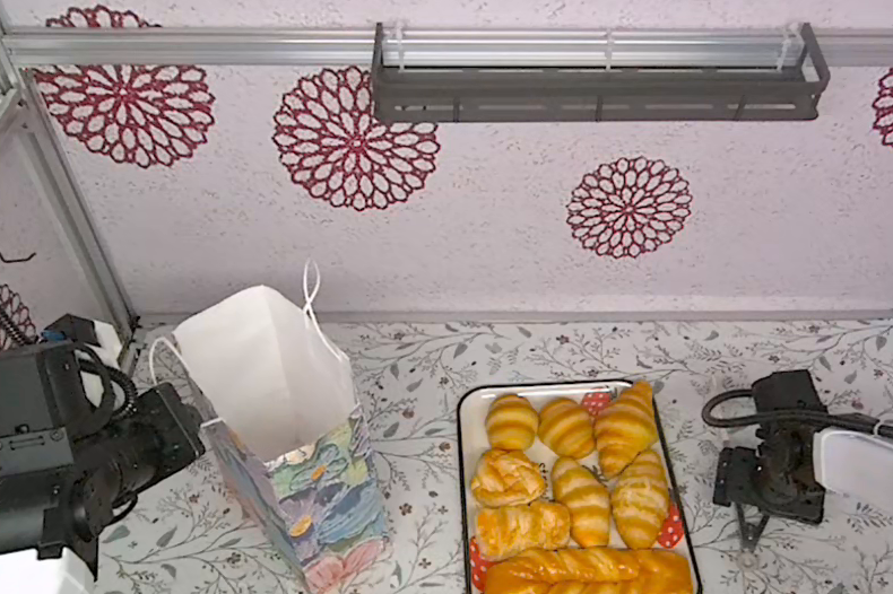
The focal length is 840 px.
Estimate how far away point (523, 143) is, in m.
1.073
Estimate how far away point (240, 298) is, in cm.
90.0
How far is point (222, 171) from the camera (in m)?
1.086
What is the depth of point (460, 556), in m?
0.989
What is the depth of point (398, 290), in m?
1.258
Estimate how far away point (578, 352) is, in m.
1.201
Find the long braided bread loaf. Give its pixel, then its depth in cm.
(540, 584), 92.6 cm
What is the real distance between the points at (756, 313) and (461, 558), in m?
0.610
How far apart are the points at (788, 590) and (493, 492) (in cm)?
35.8
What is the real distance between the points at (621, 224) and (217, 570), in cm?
69.9
